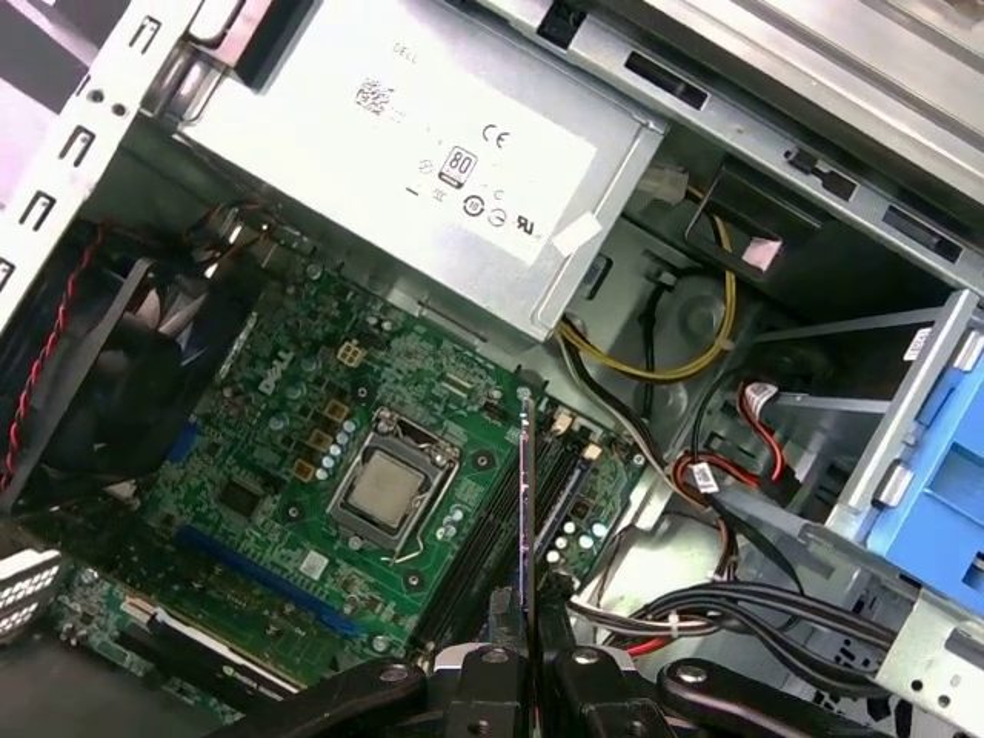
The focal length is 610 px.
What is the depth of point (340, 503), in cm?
32.5
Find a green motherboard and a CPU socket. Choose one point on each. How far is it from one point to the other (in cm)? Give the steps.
Green motherboard: pixel (268, 537), depth ≈ 33.0 cm
CPU socket: pixel (402, 472), depth ≈ 32.6 cm
Gap across the image ≈ 8.2 cm
Depth gap = 33.0 - 32.6 = 0.4 cm
Distance = sqrt(gap across the image^2 + depth gap^2) = sqrt(8.2^2 + 0.4^2) = 8.2 cm
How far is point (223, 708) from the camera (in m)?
0.327
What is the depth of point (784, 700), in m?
0.098
